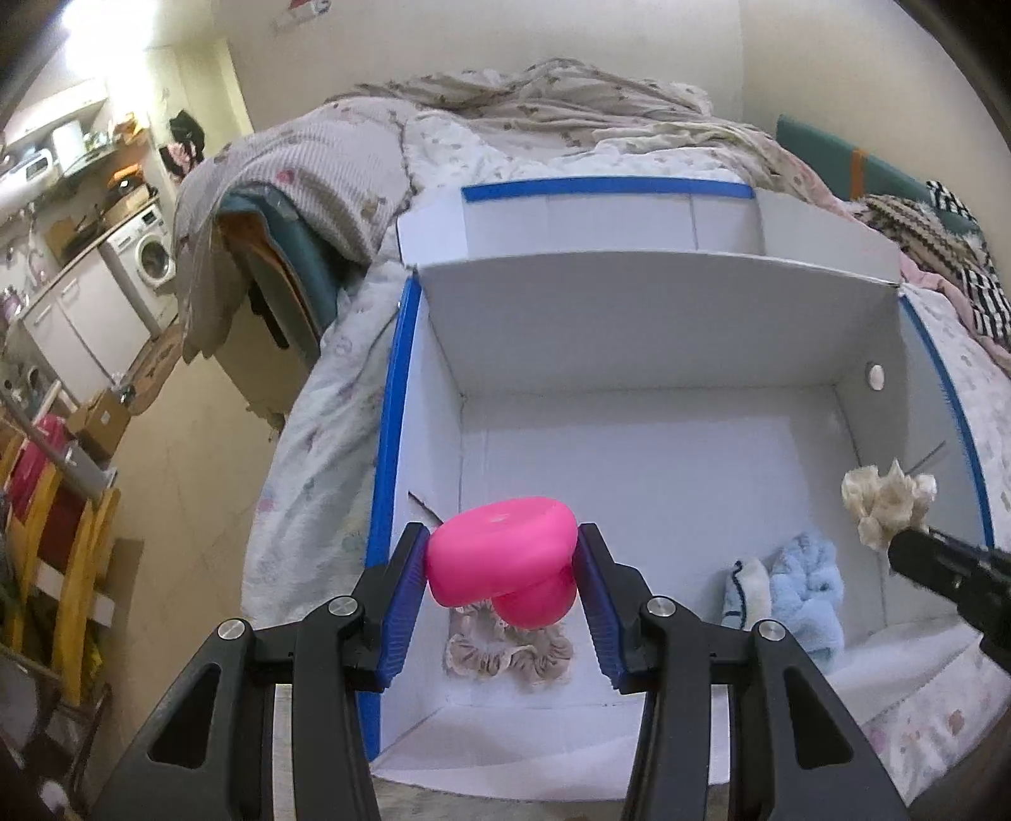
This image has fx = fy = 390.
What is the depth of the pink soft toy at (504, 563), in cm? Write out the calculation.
True size ≈ 4.1 cm
Edge pixels: (425, 563), (573, 563)
Size in pixels = 573 − 425 = 148 px
Distance from the camera = focal length × true size ÷ size in pixels = 390 × 4.1 ÷ 148 = 10.8 cm
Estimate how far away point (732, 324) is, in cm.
20.8
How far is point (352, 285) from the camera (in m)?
0.504
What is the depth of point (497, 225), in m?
0.369
